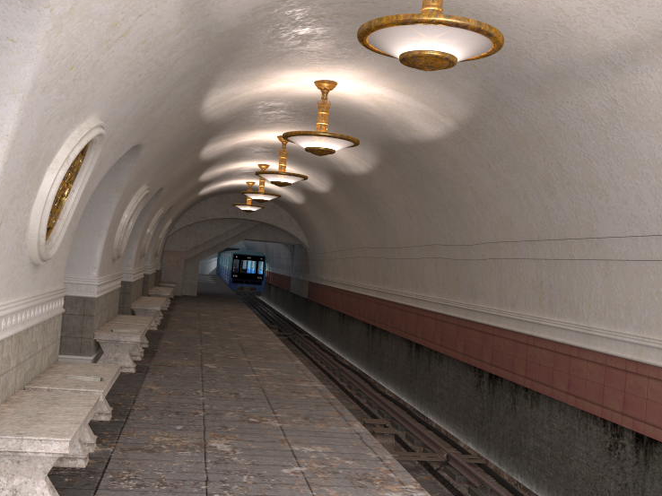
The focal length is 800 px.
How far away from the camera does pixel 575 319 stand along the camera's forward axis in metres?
9.11

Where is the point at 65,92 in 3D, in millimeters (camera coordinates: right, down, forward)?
(-1655, -969, 4958)

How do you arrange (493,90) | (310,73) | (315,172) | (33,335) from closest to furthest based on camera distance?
(33,335), (493,90), (310,73), (315,172)

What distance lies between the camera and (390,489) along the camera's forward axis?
19.8 feet

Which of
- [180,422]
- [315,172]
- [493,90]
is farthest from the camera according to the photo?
[315,172]

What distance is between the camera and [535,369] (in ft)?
33.0

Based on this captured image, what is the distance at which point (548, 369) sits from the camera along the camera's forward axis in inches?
382

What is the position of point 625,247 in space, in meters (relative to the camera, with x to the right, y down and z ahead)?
(2.92, -0.01, 7.92)

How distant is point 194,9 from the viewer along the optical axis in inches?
228

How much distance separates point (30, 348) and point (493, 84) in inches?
203

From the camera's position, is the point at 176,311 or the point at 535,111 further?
the point at 176,311

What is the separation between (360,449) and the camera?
725 cm

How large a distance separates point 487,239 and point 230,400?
4.58 m

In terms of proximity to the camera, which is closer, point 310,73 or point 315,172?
point 310,73

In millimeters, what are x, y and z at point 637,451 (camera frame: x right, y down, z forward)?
(3014, 2004, 7846)

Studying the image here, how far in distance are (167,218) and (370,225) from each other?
6.70m

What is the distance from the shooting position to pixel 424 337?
14889 mm

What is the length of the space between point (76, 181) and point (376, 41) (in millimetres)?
2844

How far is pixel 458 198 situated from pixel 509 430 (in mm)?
3466

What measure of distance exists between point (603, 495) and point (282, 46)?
19.0ft

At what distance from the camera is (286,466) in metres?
6.42

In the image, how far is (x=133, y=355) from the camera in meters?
11.8

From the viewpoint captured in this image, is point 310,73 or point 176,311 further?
point 176,311
